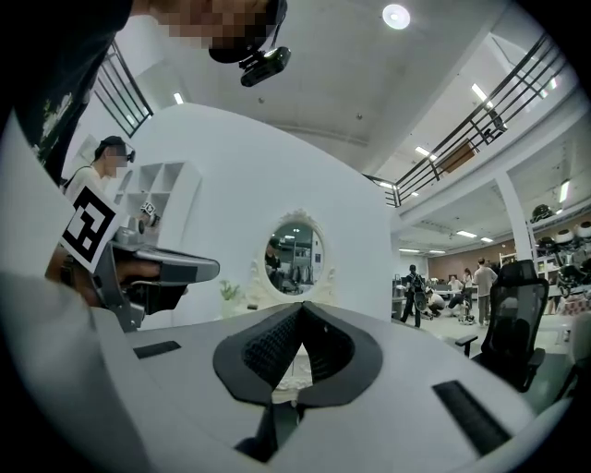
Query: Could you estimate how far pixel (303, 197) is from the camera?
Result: I'd estimate 1142 mm.
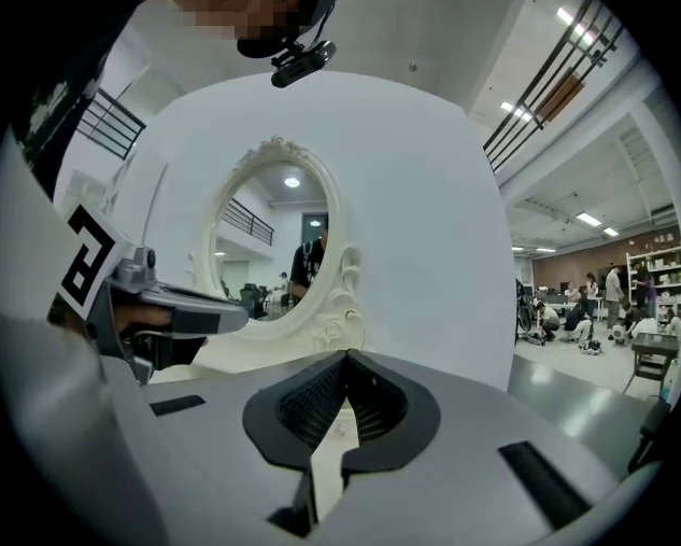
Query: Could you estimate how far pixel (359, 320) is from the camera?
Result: I'd estimate 404 mm.
